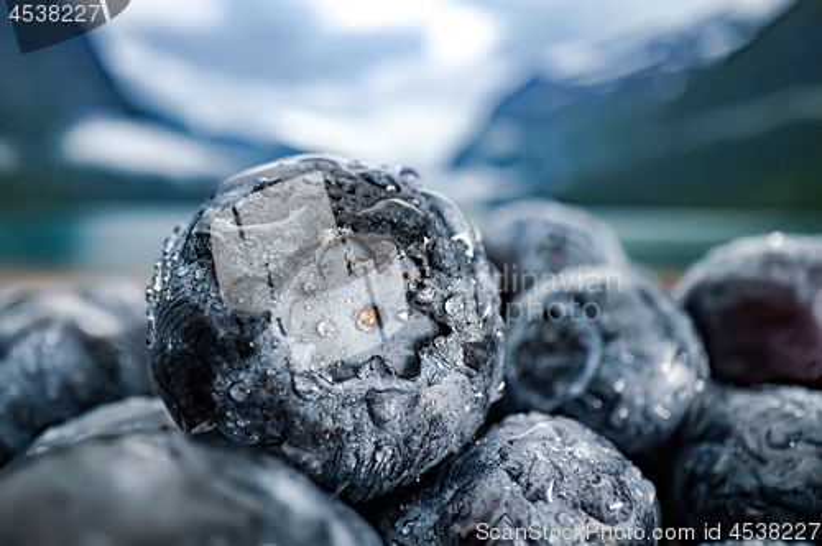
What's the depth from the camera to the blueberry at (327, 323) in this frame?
2.8 centimetres
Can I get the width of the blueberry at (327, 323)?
1.5 centimetres
